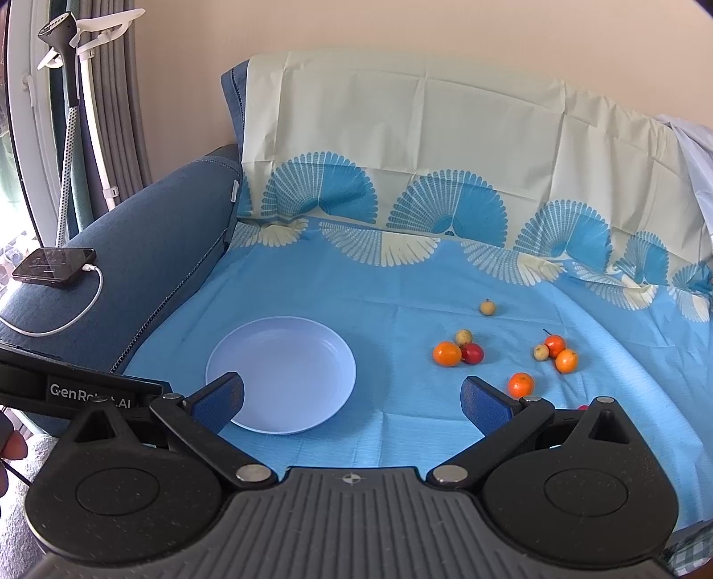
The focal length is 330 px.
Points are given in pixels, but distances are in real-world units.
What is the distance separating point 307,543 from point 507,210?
758 mm

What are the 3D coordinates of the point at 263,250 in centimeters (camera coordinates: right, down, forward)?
(-18.4, -9.9, 66.6)

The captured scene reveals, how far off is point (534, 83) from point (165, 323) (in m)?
0.852

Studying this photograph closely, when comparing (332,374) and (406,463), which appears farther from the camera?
(332,374)

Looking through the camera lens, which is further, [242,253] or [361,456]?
[242,253]

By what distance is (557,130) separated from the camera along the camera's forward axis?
562 millimetres

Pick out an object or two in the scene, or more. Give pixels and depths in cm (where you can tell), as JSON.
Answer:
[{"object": "white stand", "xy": [92, 111]}, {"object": "phone", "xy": [55, 265]}, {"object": "pale lilac plate", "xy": [343, 370], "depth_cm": 43.5}]

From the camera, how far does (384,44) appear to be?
0.613 m

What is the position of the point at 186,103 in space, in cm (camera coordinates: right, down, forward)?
(-50.5, -59.2, 79.4)

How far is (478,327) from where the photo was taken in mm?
523

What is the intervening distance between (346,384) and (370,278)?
0.832 ft

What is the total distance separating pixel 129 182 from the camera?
0.857 metres

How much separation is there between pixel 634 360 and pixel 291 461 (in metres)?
0.563

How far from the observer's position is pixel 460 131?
610 mm

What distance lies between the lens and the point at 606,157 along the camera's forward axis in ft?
1.801

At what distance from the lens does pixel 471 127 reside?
0.602 meters

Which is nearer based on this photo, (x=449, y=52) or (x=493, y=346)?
(x=493, y=346)

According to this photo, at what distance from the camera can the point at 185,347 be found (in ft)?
1.476
